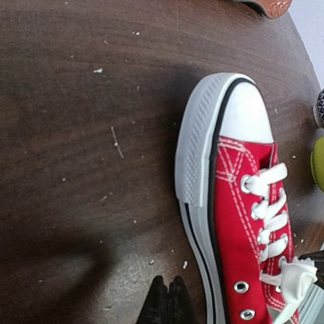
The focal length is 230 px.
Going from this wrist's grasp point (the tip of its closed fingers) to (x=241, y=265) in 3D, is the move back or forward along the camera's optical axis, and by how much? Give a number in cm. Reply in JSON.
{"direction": "forward", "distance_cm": 1.7}

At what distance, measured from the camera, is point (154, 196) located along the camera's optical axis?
13.1 centimetres

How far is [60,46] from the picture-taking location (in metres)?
0.109

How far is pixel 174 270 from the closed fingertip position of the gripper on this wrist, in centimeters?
4.2

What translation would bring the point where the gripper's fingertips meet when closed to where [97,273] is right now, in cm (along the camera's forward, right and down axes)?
(1.1, -3.6, 0.0)

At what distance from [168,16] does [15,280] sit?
0.209 m

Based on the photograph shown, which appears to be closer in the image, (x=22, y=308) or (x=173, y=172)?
(x=22, y=308)

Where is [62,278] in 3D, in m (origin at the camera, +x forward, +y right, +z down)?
(0.092, -0.048, 0.055)

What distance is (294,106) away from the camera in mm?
308

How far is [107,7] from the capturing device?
13.1 cm

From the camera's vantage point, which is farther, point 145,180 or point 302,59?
point 302,59

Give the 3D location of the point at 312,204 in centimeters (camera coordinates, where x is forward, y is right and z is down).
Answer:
(29.6, 23.3, 6.5)

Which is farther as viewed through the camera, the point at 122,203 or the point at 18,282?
the point at 122,203

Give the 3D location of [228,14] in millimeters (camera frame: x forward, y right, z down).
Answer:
(236, 82, -185)

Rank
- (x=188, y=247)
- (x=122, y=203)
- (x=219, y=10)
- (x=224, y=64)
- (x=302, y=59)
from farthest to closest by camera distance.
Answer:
(x=302, y=59), (x=219, y=10), (x=224, y=64), (x=188, y=247), (x=122, y=203)

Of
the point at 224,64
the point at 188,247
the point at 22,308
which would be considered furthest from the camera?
the point at 224,64

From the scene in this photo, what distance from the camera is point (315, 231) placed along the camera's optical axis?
0.295 meters

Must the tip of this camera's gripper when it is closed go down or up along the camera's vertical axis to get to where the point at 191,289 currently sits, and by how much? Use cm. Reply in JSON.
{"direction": "down", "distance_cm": 3.0}

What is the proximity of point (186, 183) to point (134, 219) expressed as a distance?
35 millimetres

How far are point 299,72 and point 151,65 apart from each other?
14.93 inches

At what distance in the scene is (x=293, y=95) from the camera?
0.318 meters

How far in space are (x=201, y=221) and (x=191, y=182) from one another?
0.022m

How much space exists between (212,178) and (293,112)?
0.877 ft

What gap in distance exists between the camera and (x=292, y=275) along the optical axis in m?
0.107

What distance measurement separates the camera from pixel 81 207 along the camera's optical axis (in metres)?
0.105

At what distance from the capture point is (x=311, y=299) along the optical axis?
0.894 ft

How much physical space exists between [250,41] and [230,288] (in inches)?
11.00
